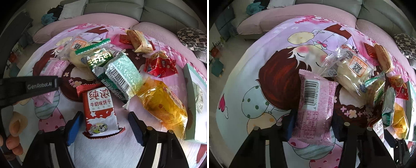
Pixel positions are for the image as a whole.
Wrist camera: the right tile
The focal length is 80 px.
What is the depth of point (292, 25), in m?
0.203
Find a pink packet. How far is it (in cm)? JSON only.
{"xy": [314, 109], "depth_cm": 9.1}
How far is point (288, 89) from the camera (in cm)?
12.6
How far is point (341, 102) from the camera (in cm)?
12.9
